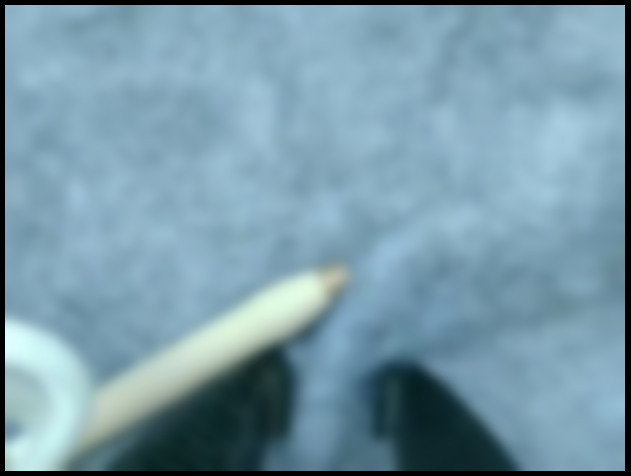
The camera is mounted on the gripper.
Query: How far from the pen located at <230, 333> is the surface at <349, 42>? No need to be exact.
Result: 6 cm.
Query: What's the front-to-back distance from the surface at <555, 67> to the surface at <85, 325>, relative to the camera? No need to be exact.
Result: 2 cm.
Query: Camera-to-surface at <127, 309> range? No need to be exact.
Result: 12 cm.
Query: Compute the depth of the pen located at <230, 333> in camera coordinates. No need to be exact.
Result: 11 cm.
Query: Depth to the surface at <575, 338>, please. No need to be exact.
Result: 11 cm.
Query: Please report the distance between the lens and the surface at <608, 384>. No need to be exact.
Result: 11 cm.
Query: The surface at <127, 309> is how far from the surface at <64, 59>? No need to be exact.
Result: 5 cm.
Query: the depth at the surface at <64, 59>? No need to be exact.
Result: 10 cm.
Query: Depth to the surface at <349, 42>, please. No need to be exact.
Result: 10 cm.
